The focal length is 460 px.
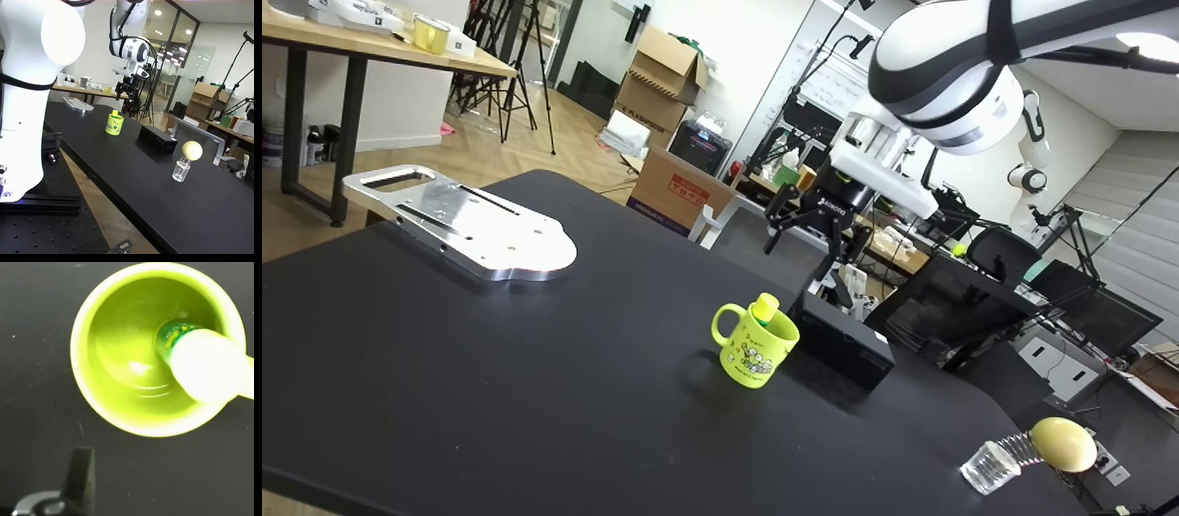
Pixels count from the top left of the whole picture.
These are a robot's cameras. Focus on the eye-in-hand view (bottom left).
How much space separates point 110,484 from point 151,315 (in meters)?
0.13

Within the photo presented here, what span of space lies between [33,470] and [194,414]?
0.447ft

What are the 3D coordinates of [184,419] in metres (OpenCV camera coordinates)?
(0.034, 0.018, 0.277)

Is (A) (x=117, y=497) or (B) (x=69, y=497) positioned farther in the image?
(A) (x=117, y=497)

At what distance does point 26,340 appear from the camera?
323 mm

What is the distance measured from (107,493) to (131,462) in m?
0.03

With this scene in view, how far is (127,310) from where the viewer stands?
312 millimetres

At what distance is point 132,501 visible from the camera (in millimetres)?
351

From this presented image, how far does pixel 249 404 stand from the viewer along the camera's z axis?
336mm

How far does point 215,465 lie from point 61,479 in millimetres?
116

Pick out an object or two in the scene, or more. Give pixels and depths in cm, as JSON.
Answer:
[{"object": "glue stick", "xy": [200, 359], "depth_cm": 22.8}]

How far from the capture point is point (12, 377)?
32.9cm

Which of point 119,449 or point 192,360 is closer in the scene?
point 192,360

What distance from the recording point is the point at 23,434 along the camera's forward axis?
0.34m

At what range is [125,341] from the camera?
12.51 inches

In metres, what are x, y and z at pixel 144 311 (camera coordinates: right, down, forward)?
(0.011, -0.051, 0.313)

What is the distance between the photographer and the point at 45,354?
1.069ft

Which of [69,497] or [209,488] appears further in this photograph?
[209,488]
